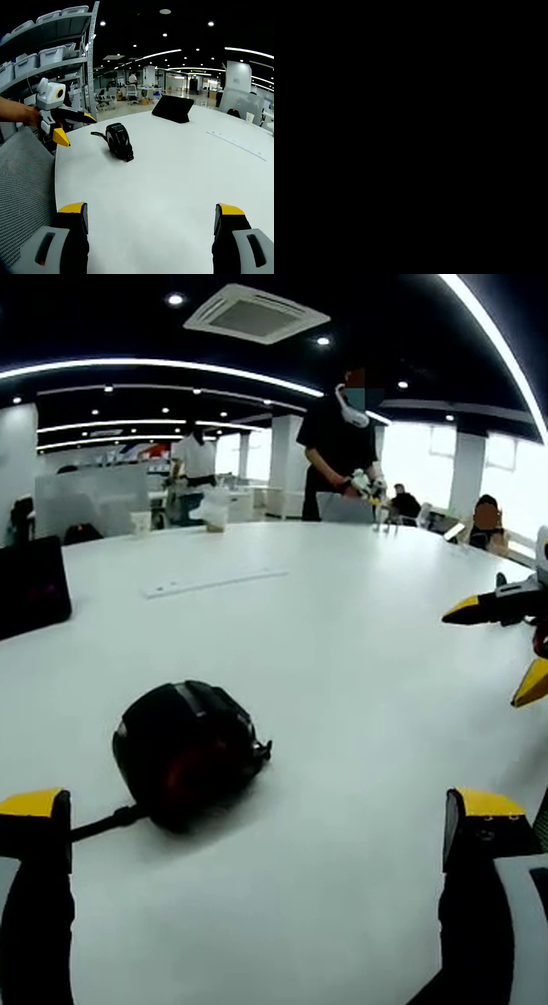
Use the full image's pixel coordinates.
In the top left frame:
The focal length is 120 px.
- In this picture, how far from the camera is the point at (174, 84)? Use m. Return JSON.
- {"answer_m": 4.853}
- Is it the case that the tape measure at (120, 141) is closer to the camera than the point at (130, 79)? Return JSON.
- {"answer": true}
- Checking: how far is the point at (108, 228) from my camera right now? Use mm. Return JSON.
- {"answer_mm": 150}
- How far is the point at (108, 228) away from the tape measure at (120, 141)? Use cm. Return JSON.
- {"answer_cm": 20.7}
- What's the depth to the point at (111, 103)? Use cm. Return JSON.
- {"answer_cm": 468.8}
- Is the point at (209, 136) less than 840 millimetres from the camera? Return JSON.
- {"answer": true}
